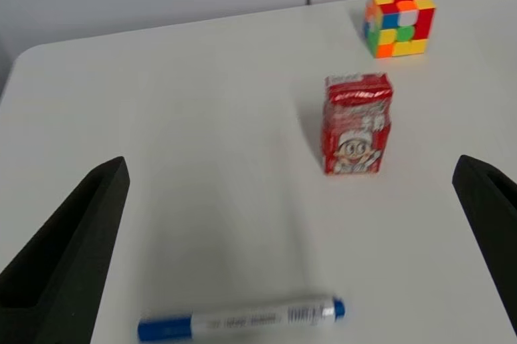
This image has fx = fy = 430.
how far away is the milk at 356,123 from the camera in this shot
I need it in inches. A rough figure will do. 13 inches.
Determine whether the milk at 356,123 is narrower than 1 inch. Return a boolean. False
